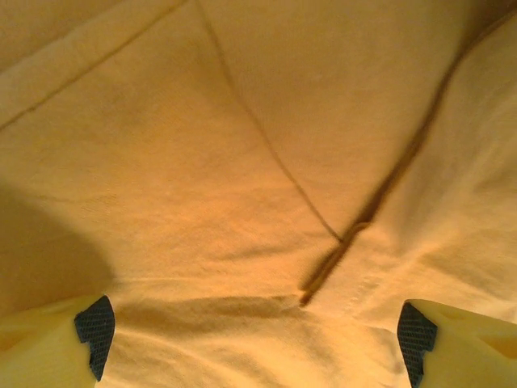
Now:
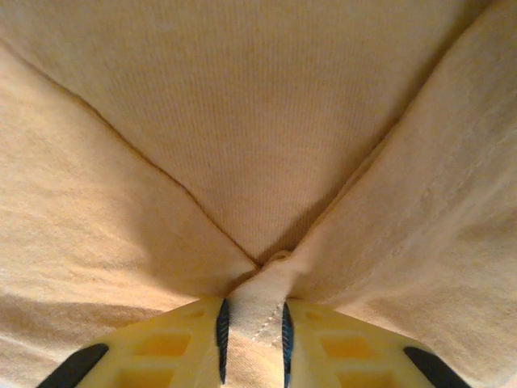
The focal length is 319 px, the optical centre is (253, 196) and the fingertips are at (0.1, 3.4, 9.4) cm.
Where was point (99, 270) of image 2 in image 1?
[225, 262]
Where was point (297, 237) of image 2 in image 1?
[371, 209]
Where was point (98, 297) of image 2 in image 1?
[214, 290]
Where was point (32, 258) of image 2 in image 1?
[175, 259]
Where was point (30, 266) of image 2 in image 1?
[171, 267]
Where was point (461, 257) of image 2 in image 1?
[476, 207]
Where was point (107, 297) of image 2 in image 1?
[221, 289]
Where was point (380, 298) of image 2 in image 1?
[426, 254]
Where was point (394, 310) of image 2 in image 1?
[438, 261]
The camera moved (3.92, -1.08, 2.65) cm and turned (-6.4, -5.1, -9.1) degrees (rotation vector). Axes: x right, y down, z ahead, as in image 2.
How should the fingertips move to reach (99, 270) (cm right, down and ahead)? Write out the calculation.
Match in image 1: (225, 262)
Lens distortion: small
Corrected for the turn = (225, 262) rotated by (6.4, 5.1, 9.1) degrees = (247, 223)
Parallax in x = 247 - 99 = 148 px
Pixels from centre = 247 - 253 = -6 px
Depth = (focal length * move right - pixels from centre * move ahead) / parallax = (319 * 3.92 - (-6) * 2.65) / 148 = (1250.48 - (-15.9)) / 148 = 1266.38 / 148 = 8.6 cm
Right of the camera = (x - centre x) * depth / focal length = (99 - 253) * 8.6 / 319 = -4.2 cm
Down from the camera = (y - centre y) * depth / focal length = (270 - 196) * 8.6 / 319 = 2.0 cm
Offset = (right, down, depth) - fingertips = (-4.2, 2.0, 8.6) - (0.1, 3.4, 9.4) = (-4.3, -1.4, -0.8) cm
Between the fingers? maybe
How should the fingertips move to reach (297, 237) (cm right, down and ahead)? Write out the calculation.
Match in image 1: (371, 209)
Lens distortion: small
Corrected for the turn = (371, 209) rotated by (6.4, 5.1, 9.1) degrees = (403, 195)
Parallax in x = 403 - 297 = 106 px
Pixels from centre = 403 - 253 = 150 px
Depth = (focal length * move right - pixels from centre * move ahead) / parallax = (319 * 3.92 - 150 * 2.65) / 106 = (1250.48 - 397.5) / 106 = 852.98 / 106 = 8.0 cm
Right of the camera = (x - centre x) * depth / focal length = (297 - 253) * 8.0 / 319 = 1.1 cm
Down from the camera = (y - centre y) * depth / focal length = (237 - 196) * 8.0 / 319 = 1.0 cm
Offset = (right, down, depth) - fingertips = (1.1, 1.0, 8.0) - (0.1, 3.4, 9.4) = (1.0, -2.4, -1.4) cm
Between the fingers? no
